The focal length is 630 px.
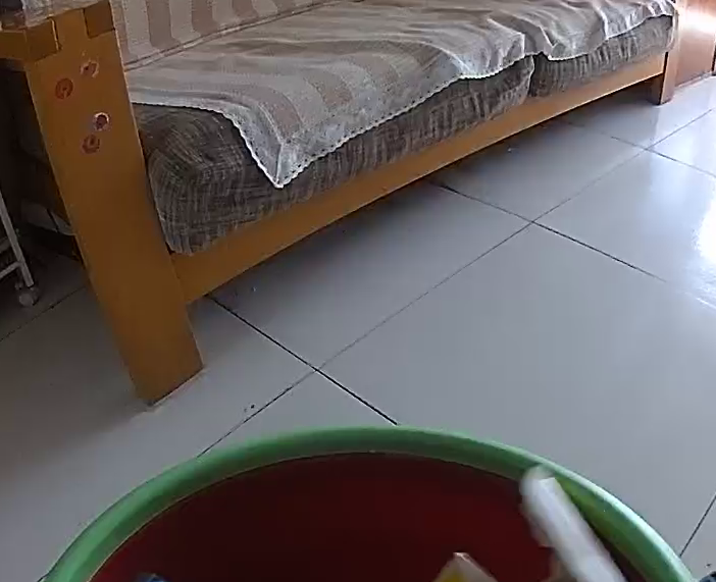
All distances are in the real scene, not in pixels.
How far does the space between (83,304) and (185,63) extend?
0.501m

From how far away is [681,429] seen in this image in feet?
2.622

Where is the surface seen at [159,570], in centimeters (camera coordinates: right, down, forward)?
(-8.4, 11.0, 22.9)

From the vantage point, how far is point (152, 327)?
881mm

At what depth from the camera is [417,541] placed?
26.1cm

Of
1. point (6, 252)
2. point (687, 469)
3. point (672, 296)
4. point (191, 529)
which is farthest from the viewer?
point (6, 252)

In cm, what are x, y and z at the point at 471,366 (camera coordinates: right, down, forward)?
(17.2, 11.3, 93.7)

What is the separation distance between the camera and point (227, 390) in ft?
3.078

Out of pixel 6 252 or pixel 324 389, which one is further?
pixel 6 252

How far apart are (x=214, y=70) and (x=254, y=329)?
454mm

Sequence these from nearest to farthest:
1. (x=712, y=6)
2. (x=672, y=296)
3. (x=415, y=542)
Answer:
1. (x=415, y=542)
2. (x=672, y=296)
3. (x=712, y=6)

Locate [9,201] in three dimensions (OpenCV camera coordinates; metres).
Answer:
(-0.800, -0.235, 1.278)

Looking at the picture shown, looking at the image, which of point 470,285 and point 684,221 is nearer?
point 470,285

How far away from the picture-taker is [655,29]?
1.565 metres

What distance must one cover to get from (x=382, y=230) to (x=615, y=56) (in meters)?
0.793

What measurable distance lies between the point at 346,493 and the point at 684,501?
0.642 metres

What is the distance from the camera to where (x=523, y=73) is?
3.874 ft

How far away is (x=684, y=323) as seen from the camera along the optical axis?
3.232 ft

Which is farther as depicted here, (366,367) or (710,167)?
(710,167)

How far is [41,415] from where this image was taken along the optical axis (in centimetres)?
93.5

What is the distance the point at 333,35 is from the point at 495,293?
584mm

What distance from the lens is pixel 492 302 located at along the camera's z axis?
1062 millimetres

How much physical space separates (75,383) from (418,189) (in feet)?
2.740
